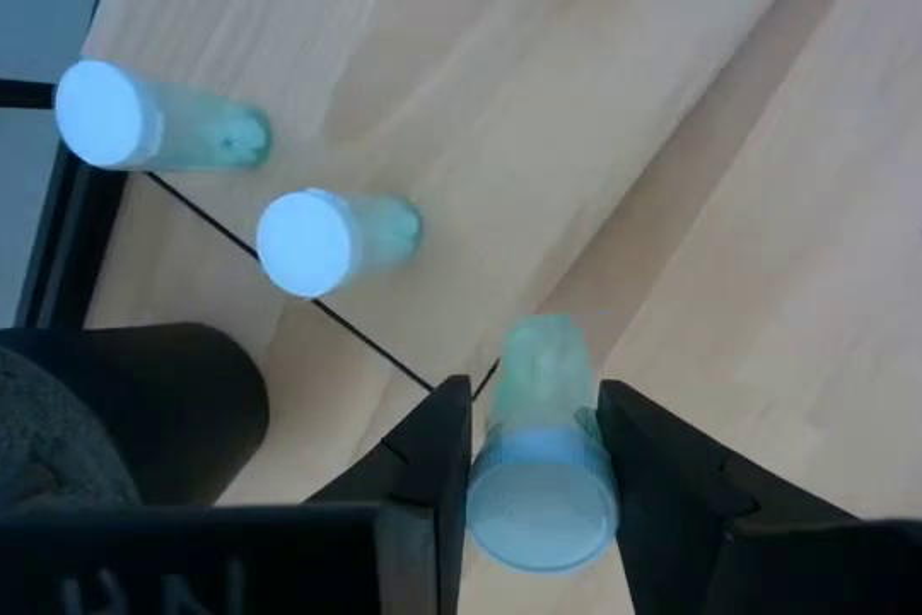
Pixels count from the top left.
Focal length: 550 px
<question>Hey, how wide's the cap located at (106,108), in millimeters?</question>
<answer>Maybe 26 millimeters.</answer>
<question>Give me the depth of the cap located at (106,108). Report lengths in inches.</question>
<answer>5.5 inches, roughly.</answer>
